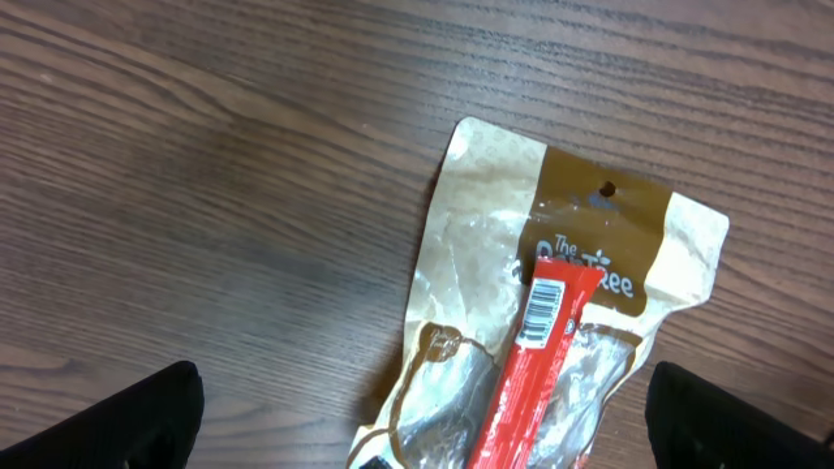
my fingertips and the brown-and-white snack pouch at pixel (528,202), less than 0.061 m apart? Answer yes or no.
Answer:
no
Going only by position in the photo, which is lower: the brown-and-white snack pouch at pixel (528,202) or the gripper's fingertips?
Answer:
the gripper's fingertips
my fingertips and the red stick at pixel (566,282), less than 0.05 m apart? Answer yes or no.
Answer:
no
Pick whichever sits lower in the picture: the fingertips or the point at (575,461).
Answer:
the point at (575,461)
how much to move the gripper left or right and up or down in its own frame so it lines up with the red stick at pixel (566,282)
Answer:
right 0.067 m, then down 0.030 m
